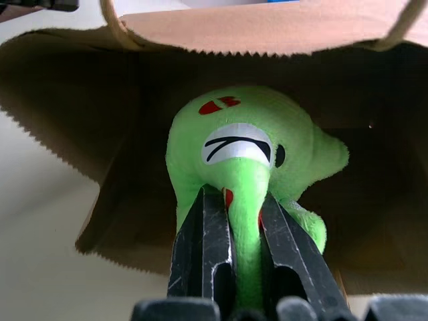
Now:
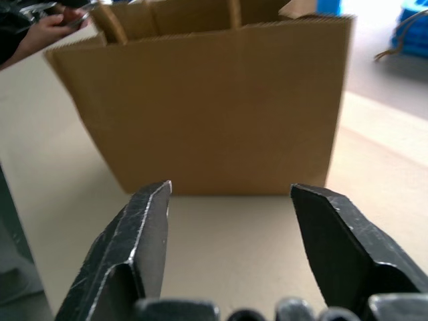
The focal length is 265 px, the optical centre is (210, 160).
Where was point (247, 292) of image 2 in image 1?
out of view
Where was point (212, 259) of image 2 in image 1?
out of view
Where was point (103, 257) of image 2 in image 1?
on the gripper
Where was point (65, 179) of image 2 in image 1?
out of view
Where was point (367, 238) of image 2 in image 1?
on the gripper
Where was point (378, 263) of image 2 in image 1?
on the gripper
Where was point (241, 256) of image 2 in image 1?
out of view
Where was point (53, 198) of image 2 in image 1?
out of view
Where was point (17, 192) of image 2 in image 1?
out of view
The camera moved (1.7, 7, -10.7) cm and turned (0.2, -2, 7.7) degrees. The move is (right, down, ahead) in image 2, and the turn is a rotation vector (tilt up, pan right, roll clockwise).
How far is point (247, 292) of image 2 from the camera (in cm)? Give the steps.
Match in image 1: out of view, so can't triangulate
Depth ≈ 17.7 cm
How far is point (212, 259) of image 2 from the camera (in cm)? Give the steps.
Match in image 1: out of view, so can't triangulate
Depth ≈ 19.6 cm
